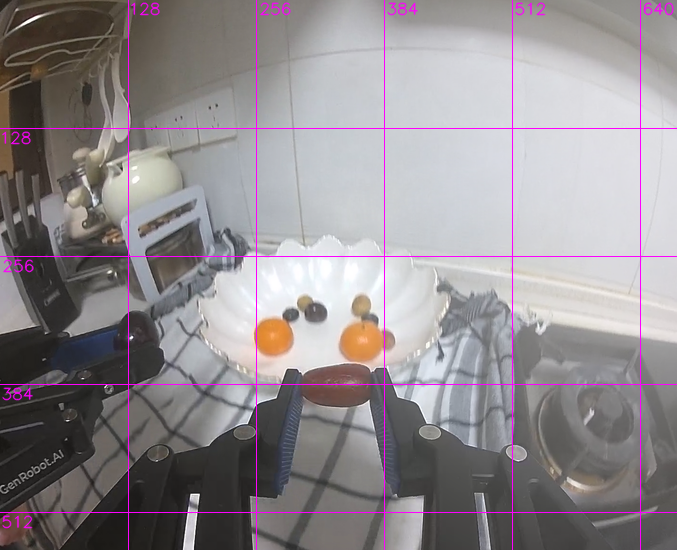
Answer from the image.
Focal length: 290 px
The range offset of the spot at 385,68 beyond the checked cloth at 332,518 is 158 mm.
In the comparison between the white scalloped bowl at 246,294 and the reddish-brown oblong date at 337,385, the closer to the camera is the reddish-brown oblong date.
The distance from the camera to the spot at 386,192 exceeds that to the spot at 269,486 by 354 mm.
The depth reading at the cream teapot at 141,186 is 387 mm.
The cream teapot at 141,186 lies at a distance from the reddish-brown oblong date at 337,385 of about 463 mm.
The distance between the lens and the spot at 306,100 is 380 mm.
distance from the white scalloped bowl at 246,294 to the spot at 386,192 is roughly 244 mm
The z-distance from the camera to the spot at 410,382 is 280 mm.
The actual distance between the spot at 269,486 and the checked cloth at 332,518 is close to 166 mm.
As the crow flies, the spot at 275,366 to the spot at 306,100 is 368 mm.
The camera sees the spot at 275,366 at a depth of 303 mm.
